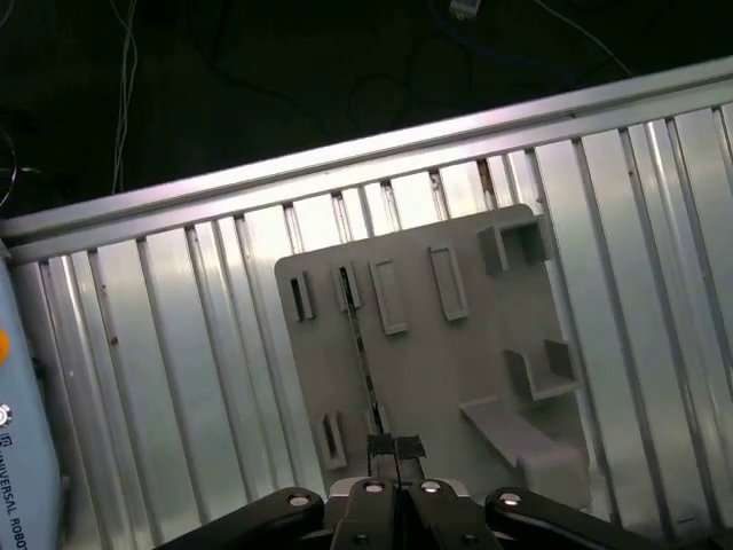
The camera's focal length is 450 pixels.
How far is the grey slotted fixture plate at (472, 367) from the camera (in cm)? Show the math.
True size ≈ 19.9 cm
Opposite edges: (307, 409), (568, 351)
Size in pixels = √((568 − 307)² + (409 − 351)²) = 267 px
Depth = focal length × true size / size in pixels = 450 × 19.9 / 267 = 33.5 cm
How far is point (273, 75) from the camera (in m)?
1.18
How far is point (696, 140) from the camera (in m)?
0.36
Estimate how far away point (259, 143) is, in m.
1.18
